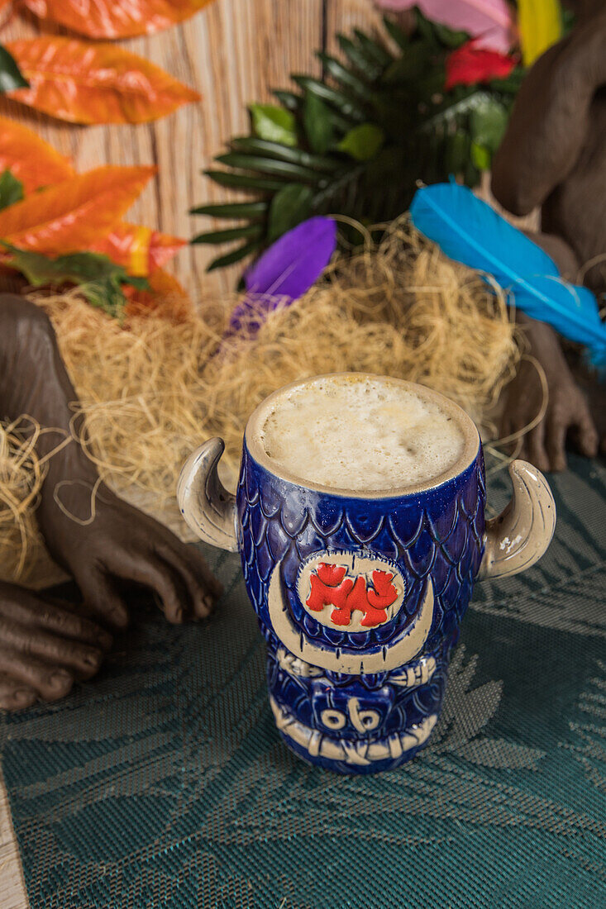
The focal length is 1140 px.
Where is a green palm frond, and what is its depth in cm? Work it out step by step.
Position in the image: (358, 136)
Edge pixels: (191, 212), (518, 69)
Apparent span = √((518 - 191)² + (212 - 69)²) = 357 px
Real span ≈ 25.4 cm
Depth = focal length · real span / apparent span = 1140 · 25.4 / 357 = 81.1 cm
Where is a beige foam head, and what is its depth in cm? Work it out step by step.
Position in the image: (362, 435)
Edge pixels: (245, 430), (479, 442)
Apparent span = √((479 - 245)² + (442 - 430)²) = 234 px
Real span ≈ 8.7 cm
Depth = focal length · real span / apparent span = 1140 · 8.7 / 234 = 42.4 cm
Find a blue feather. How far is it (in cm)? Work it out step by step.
Position in the image: (508, 261)
Edge pixels: (417, 190), (605, 341)
Apparent span = √((605 - 417)² + (341 - 190)²) = 241 px
Real span ≈ 13.8 cm
Depth = focal length · real span / apparent span = 1140 · 13.8 / 241 = 65.3 cm
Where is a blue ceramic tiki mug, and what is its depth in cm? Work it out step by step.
Position in the image: (363, 583)
Edge pixels: (350, 772), (374, 376)
Apparent span = √((374 - 350)² + (772 - 376)²) = 397 px
Real span ≈ 14.5 cm
Depth = focal length · real span / apparent span = 1140 · 14.5 / 397 = 41.6 cm
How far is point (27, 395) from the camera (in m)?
0.550
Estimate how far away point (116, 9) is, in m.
0.693
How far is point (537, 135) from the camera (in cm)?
63.7
